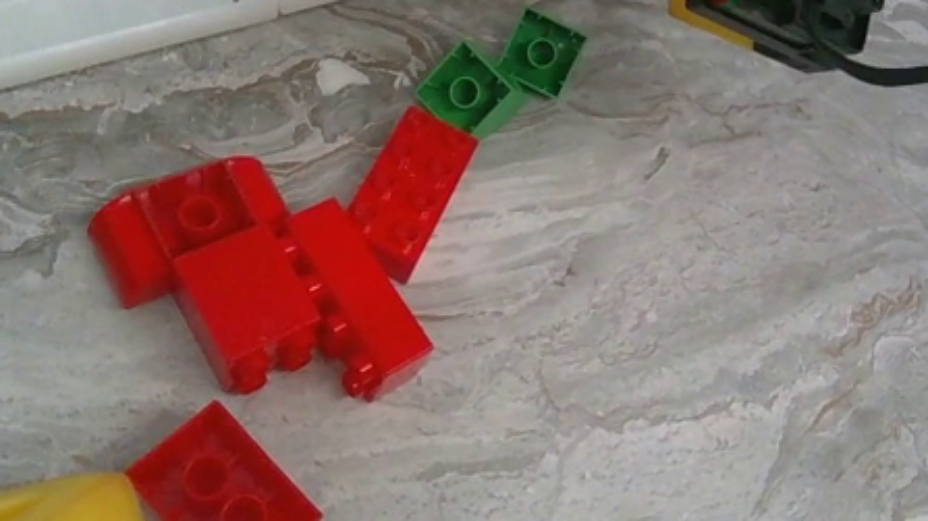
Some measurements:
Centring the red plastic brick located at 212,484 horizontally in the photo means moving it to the right.
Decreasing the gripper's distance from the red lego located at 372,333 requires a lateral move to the left.
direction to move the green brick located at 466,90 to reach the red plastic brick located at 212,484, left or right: left
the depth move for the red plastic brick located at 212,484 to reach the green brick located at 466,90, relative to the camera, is farther
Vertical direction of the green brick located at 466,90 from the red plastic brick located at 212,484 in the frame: up
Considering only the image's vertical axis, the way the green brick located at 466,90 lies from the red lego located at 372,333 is up.
